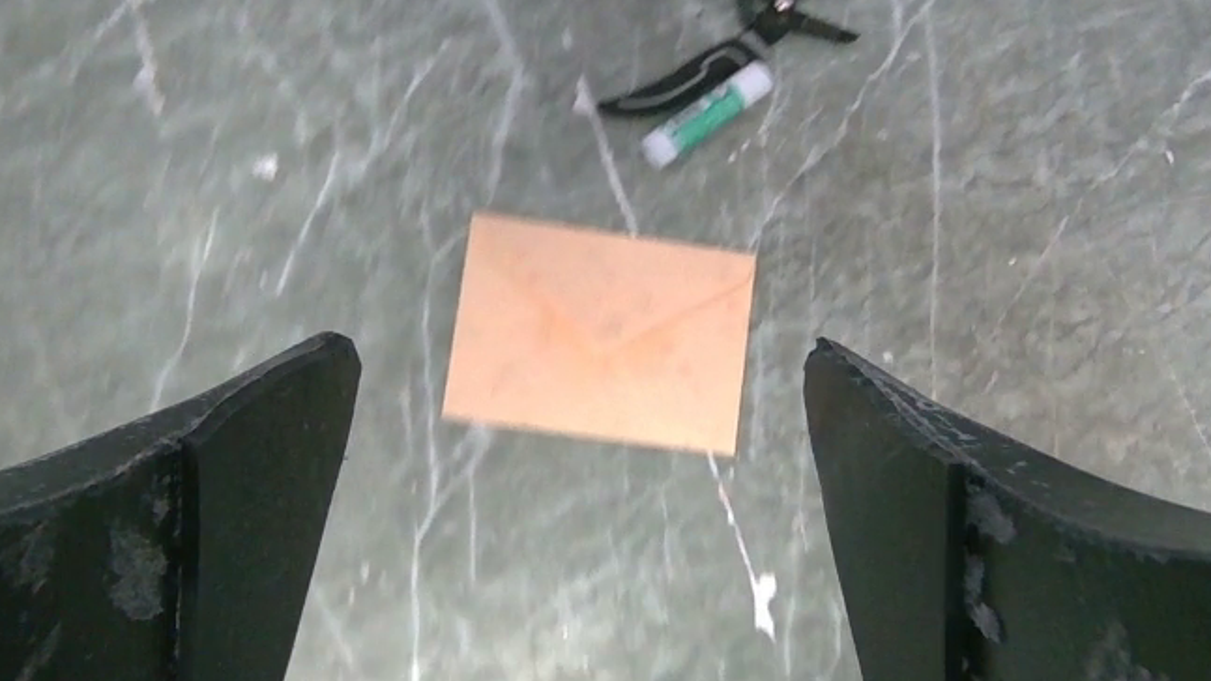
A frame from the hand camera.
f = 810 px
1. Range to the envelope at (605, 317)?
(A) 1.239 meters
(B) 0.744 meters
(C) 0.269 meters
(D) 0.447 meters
D
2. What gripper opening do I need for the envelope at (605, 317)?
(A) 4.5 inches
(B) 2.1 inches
A
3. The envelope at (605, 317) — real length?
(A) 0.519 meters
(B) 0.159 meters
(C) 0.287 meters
B
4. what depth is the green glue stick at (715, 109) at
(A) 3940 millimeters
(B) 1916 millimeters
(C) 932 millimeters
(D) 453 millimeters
D
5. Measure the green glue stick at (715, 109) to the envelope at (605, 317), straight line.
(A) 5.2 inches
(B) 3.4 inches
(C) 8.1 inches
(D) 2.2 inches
A
